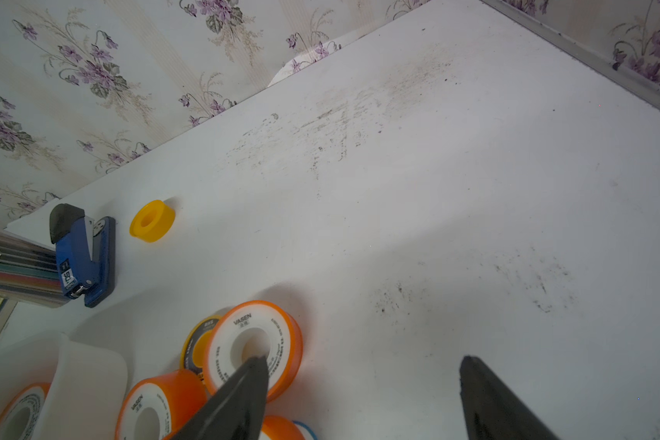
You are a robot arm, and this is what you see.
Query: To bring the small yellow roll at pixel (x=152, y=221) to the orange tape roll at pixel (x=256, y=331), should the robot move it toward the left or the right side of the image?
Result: Right
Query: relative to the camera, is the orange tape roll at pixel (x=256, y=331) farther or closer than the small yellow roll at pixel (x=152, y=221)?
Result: Closer
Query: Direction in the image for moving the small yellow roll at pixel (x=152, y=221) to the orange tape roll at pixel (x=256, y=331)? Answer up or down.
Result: Down
